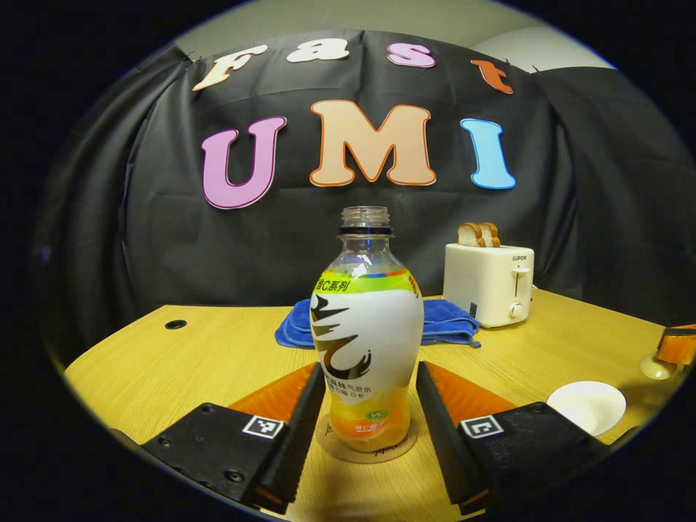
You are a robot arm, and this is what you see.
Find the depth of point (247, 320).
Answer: About 450 mm
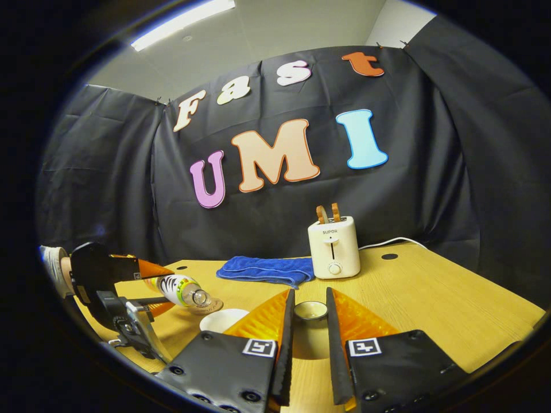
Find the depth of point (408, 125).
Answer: About 545 mm
